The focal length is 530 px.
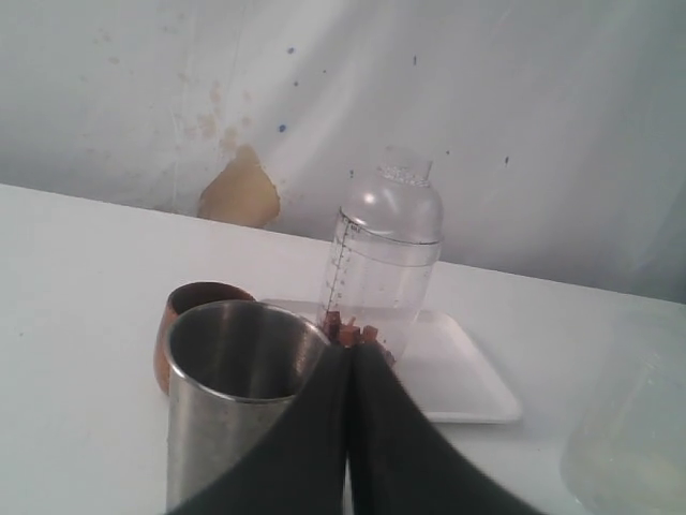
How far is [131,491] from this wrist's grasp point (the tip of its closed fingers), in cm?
28.0

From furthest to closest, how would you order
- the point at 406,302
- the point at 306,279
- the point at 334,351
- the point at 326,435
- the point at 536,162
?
the point at 536,162
the point at 306,279
the point at 406,302
the point at 334,351
the point at 326,435

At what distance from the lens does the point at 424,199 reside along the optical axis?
1.341 feet

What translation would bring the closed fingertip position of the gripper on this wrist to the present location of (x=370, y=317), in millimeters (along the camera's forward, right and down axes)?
(316, 22, 37)

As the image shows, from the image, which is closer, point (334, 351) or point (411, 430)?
point (411, 430)

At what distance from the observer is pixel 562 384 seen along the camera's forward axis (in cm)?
55.5

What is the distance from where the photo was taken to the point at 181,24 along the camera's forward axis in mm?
685

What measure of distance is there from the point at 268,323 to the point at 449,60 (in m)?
0.52

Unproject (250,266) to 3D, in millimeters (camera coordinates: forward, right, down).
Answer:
(661, -115, 41)

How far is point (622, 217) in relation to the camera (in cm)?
84.8

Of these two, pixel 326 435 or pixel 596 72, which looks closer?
pixel 326 435

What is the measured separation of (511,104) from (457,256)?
9.92 inches

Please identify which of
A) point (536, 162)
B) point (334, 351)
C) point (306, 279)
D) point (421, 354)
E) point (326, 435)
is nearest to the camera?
point (326, 435)

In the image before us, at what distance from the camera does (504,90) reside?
74.4 centimetres

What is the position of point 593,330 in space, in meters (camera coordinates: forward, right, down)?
(0.702, 0.332, 0.128)

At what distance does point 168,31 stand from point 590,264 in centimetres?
73.6

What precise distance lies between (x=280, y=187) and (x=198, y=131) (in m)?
0.14

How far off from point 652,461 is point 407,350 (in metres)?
0.23

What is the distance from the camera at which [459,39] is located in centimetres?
71.0

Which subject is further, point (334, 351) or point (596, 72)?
point (596, 72)

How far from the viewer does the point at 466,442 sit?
43.2 centimetres

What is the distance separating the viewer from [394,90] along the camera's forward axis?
2.411 ft

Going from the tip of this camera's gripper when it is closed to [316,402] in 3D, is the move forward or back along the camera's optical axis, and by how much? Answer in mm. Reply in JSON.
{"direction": "back", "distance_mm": 31}

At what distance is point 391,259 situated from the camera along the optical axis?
0.41 meters

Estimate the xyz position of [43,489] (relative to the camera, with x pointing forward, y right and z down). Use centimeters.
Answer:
(31.9, -17.9, 15.3)

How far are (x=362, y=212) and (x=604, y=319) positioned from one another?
19.98 inches

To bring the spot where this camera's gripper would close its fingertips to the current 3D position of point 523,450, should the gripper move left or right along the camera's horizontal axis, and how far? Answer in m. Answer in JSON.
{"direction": "right", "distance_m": 0.149}
